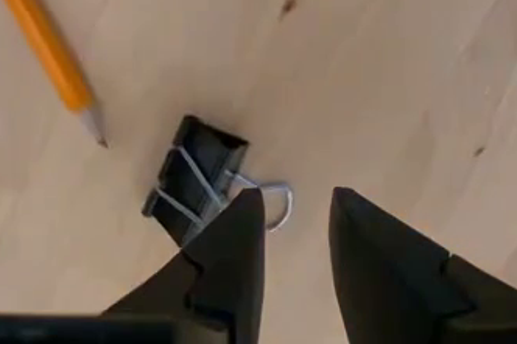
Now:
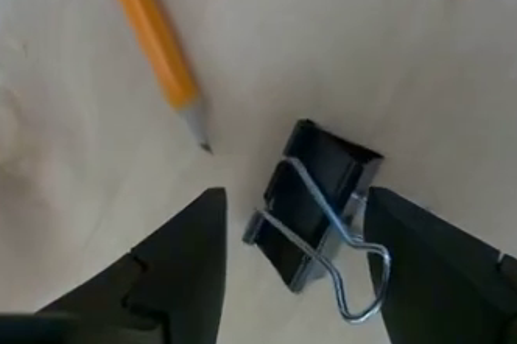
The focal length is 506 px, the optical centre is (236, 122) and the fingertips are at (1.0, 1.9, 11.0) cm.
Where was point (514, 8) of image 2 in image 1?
[329, 23]
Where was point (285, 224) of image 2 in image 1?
[176, 199]
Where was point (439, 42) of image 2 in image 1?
[279, 51]
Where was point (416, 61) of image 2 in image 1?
[264, 66]
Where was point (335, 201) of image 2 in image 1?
[212, 178]
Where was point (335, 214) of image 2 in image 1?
[211, 187]
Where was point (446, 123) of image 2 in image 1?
[290, 113]
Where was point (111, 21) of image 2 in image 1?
[10, 40]
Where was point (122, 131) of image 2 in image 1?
[27, 134]
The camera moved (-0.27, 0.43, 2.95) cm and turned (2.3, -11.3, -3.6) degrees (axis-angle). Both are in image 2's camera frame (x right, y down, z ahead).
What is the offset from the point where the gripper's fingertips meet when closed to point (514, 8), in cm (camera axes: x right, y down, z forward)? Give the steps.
Match in image 1: (329, 23)
Lens distortion: small
Corrected for the turn = (329, 23) rotated by (-2.3, 11.3, 3.6) degrees = (442, 48)
Disparity in x = 442 - 514 = -72 px
Pixels from centre = 442 - 236 = 206 px
Depth = (focal length * move right - pixels from centre * move ahead) / disparity = (506 * (-0.27) - 206 * 2.95) / (-72) = (-136.62 - 607.7) / (-72) = -744.32 / (-72) = 10.3 cm
Right of the camera = (x - centre x) * depth / focal length = (514 - 236) * 10.3 / 506 = 5.7 cm
Down from the camera = (y - centre y) * depth / focal length = (8 - 122) * 10.3 / 506 = -2.3 cm
Offset = (right, down, depth) - fingertips = (5.7, -2.3, 10.3) - (1.0, 1.9, 11.0) = (4.7, -4.2, -0.7) cm
Between the fingers? no
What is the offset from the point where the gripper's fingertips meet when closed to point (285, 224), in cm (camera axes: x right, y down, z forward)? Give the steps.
Match in image 1: (176, 199)
Lens distortion: small, but the point shifts too little to triangulate reliably
Depth by eye ~ 11.7 cm
Right of the camera = (x - centre x) * depth / focal length = (285 - 236) * 11.7 / 506 = 1.1 cm
Down from the camera = (y - centre y) * depth / focal length = (224 - 122) * 11.7 / 506 = 2.4 cm
Offset = (right, down, depth) - fingertips = (1.1, 2.4, 11.7) - (1.0, 1.9, 11.0) = (0.1, 0.5, 0.7) cm
Between the fingers? maybe
